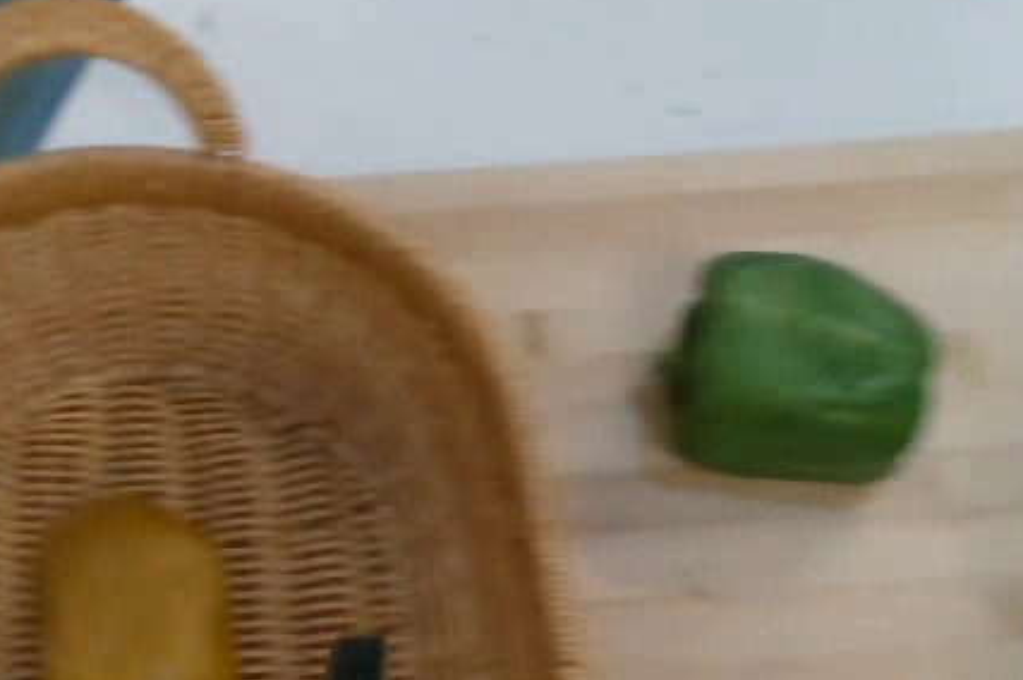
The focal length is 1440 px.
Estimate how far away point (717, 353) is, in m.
0.460
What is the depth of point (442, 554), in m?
0.478
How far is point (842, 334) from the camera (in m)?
0.464
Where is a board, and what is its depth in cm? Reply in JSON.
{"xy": [794, 666], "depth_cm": 47.6}
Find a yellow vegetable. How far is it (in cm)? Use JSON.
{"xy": [135, 642], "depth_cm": 41.6}
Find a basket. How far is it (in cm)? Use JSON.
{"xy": [494, 448], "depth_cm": 44.6}
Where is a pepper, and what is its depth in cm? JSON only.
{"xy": [794, 365], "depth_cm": 45.9}
